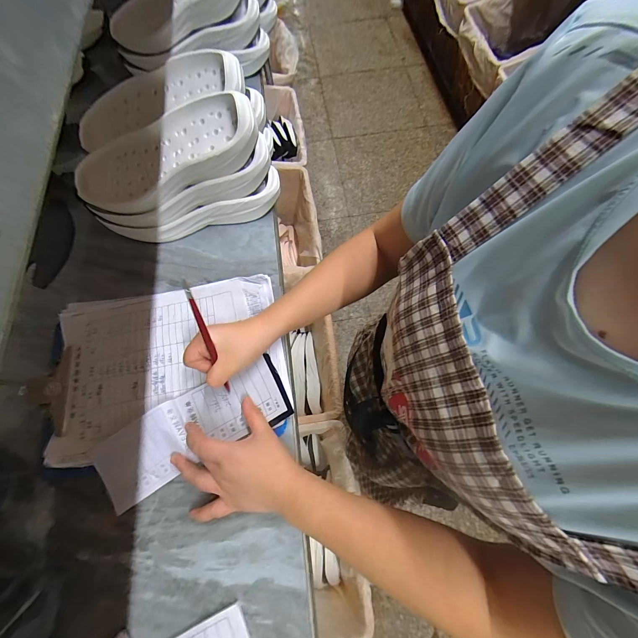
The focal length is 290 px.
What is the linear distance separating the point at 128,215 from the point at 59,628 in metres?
0.50

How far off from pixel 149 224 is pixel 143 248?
0.05 meters

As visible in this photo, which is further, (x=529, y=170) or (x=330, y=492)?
(x=330, y=492)

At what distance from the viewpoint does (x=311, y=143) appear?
1890mm

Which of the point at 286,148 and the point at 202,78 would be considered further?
the point at 286,148

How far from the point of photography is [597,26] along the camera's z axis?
15.4 centimetres

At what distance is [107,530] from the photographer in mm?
338

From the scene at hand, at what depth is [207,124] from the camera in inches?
15.62

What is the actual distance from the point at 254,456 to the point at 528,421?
9.96 inches

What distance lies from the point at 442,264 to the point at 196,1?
698 millimetres

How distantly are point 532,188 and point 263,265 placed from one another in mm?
358

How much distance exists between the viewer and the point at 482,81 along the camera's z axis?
135.4 cm

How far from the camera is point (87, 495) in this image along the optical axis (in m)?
0.35

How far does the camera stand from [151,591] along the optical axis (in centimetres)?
31.4

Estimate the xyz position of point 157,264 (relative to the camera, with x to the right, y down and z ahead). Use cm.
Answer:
(-26.2, -8.9, 46.8)

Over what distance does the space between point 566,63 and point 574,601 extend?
32.5 centimetres

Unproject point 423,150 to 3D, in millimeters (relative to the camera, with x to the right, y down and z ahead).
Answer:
(652, -1053, 1807)

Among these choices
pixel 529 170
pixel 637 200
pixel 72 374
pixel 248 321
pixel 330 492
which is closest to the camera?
pixel 637 200

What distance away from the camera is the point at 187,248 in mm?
478

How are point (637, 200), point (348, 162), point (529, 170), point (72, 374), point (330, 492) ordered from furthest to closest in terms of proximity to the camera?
1. point (348, 162)
2. point (72, 374)
3. point (330, 492)
4. point (529, 170)
5. point (637, 200)

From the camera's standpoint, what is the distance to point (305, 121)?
6.748ft

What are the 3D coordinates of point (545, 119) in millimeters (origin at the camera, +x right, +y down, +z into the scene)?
(137, -121, 175)
